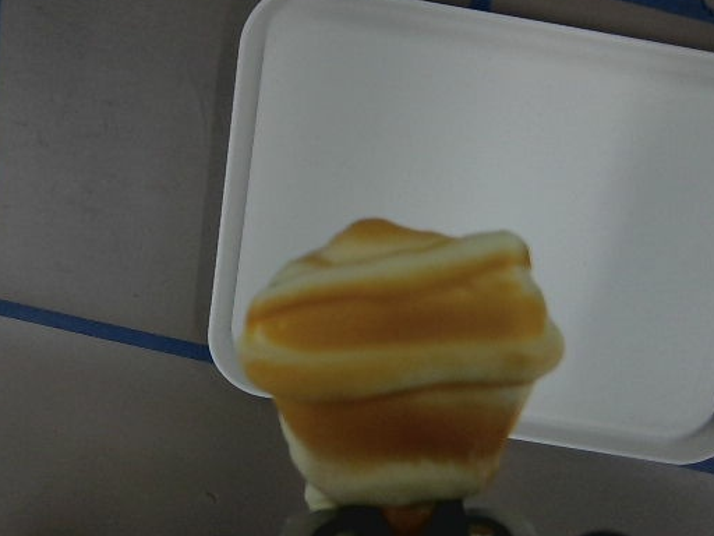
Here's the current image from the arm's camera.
depth at pixel x=116, y=342 ... 37.6 cm.
pixel x=141, y=39 distance to camera ... 32.1 cm.
closer: pixel x=31, y=73 or pixel x=207, y=454 ... Pixel x=31, y=73.
